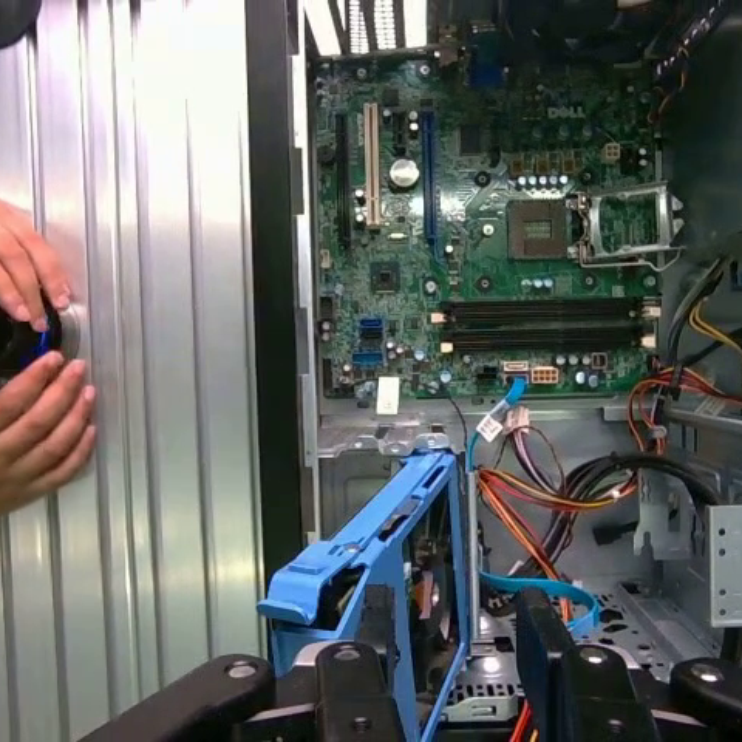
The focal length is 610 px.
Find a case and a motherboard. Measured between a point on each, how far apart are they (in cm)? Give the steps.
Case: pixel (311, 441), depth ~ 29.6 cm
Motherboard: pixel (493, 232), depth ~ 44.2 cm
Gap across the image ~ 17.3 cm
Depth gap = 44.2 - 29.6 = 14.6 cm
Total distance = sqrt(gap across the image**2 + depth gap**2) = sqrt(17.3**2 + 14.6**2) = 22.6 cm
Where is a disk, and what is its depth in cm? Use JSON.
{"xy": [362, 547], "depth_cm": 21.0}
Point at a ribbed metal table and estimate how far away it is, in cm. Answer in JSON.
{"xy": [155, 388], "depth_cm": 46.5}
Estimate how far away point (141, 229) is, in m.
0.464
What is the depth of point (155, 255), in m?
0.461
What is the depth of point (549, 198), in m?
0.441
